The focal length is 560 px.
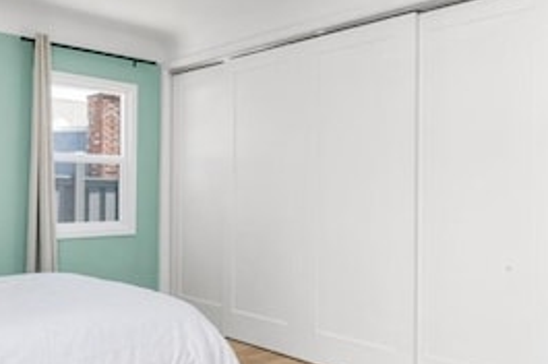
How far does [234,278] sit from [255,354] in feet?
2.21

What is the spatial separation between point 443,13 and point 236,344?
9.81 feet

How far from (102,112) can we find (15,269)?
1500 mm

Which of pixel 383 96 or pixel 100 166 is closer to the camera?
pixel 383 96

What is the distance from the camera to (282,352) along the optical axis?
4353 millimetres

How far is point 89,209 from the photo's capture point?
4.95m

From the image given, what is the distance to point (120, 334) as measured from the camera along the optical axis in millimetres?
2624

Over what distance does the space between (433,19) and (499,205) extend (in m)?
1.19

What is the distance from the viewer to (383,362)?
12.0 ft

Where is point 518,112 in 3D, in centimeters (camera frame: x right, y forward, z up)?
(132, 299, 38)

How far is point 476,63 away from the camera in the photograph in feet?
10.4

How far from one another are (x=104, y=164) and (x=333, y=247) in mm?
2288

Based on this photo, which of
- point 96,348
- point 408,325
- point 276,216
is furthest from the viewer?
point 276,216

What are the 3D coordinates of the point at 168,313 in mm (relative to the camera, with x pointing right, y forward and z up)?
(-518, 2850, -644)

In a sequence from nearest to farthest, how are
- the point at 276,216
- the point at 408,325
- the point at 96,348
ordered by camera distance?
the point at 96,348
the point at 408,325
the point at 276,216

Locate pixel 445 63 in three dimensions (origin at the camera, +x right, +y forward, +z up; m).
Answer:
(1.03, 3.31, 0.71)

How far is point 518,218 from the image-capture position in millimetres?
3007

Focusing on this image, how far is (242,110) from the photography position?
461 cm

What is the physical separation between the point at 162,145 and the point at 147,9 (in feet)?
4.45

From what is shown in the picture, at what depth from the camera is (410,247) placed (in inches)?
138

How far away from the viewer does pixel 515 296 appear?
3.04m

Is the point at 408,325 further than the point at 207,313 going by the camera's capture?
No

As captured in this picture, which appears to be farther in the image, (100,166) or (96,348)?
(100,166)
